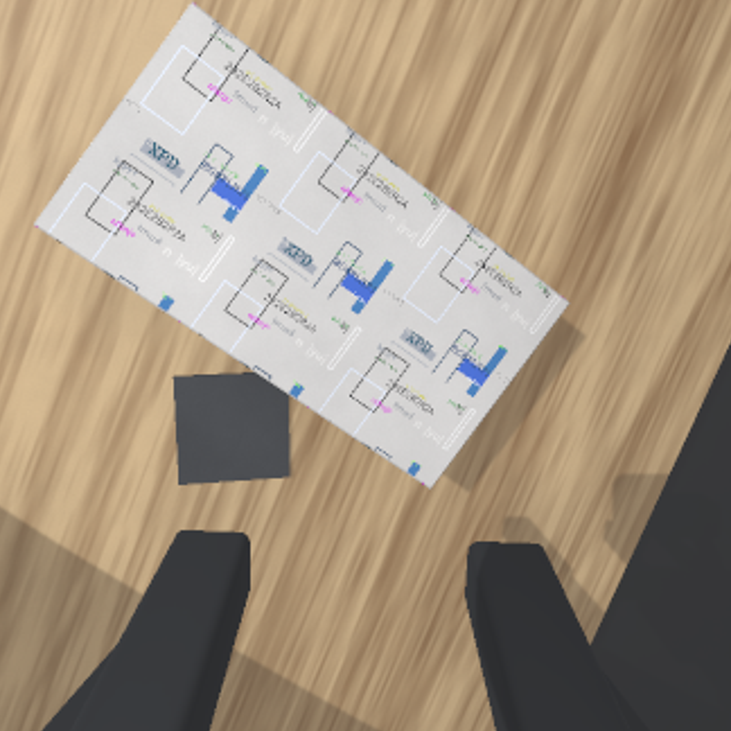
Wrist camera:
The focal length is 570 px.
depth at the box seen at (301, 251):
20.1 cm
camera range to the spot at pixel (707, 560):
142.8 cm
shallower of the spot at pixel (283, 560) and the spot at pixel (59, 129):
the spot at pixel (59, 129)
the tile seen at (231, 427) distance from lens:
26.6 cm
the spot at pixel (511, 190) z distance from camera:
26.1 cm
the spot at pixel (691, 289) range from camera:
29.0 cm
line length the spot at pixel (707, 560) to the tile seen at (231, 427):
150.2 cm
